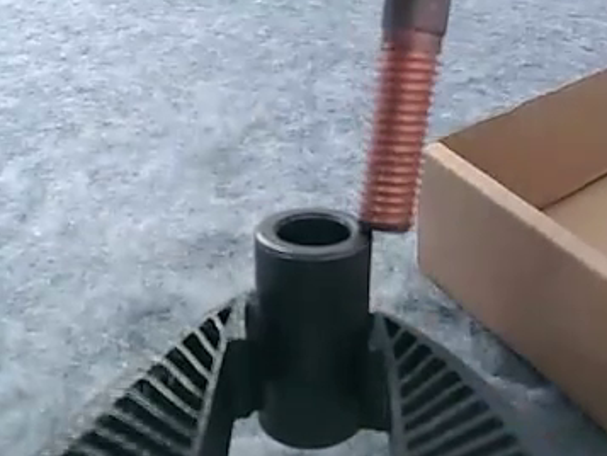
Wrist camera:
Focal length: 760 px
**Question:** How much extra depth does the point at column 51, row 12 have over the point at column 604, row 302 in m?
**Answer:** 0.233 m

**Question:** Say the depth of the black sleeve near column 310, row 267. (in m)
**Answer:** 0.110 m

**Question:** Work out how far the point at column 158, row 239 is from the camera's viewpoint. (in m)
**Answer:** 0.219 m

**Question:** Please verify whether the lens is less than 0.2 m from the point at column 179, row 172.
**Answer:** no

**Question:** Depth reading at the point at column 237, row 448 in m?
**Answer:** 0.161 m

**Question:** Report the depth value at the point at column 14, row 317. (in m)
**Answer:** 0.197 m

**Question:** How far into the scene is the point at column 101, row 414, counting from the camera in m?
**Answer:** 0.096 m

